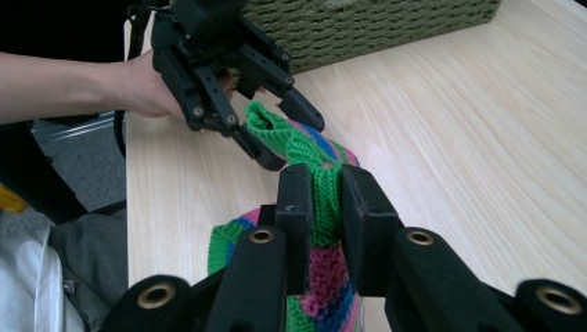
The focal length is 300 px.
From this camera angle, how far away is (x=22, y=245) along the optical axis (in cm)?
35.7

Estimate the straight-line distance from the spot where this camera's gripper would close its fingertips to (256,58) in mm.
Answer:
153

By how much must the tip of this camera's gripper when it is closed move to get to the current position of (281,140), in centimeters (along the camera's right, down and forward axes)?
(-1.4, -1.8, 2.1)

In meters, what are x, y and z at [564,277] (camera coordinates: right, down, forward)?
(0.205, 0.085, 0.226)

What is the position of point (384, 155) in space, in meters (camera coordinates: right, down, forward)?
(0.090, -0.010, 0.298)

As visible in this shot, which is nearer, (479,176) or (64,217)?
(479,176)

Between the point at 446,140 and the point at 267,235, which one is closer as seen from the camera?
the point at 267,235

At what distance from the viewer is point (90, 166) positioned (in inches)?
47.34

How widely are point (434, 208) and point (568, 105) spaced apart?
194 millimetres

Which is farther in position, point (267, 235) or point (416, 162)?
point (416, 162)

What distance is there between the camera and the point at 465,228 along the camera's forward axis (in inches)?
9.92

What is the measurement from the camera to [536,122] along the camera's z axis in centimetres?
30.2

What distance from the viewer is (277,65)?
0.24 meters

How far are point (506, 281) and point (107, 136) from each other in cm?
144.0

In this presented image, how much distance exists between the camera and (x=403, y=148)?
0.30 metres

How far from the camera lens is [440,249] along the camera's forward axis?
0.209 ft

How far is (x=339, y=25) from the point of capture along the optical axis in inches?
13.29

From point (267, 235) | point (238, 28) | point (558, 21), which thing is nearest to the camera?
point (267, 235)

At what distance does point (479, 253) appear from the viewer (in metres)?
0.24

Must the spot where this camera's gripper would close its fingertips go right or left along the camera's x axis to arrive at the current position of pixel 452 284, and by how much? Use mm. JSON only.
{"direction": "right", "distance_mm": 20}

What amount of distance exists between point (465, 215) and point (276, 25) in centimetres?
26.0

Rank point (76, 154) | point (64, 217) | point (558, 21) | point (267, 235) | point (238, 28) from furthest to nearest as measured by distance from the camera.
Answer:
point (76, 154), point (64, 217), point (558, 21), point (238, 28), point (267, 235)

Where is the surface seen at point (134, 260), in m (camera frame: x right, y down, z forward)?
(-0.140, 0.084, 0.265)

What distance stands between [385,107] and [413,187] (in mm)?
100

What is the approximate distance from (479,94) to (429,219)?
0.17 meters

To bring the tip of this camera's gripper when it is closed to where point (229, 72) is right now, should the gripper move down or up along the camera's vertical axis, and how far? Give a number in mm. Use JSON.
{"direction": "up", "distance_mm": 87}

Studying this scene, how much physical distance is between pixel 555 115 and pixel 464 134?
0.10 metres
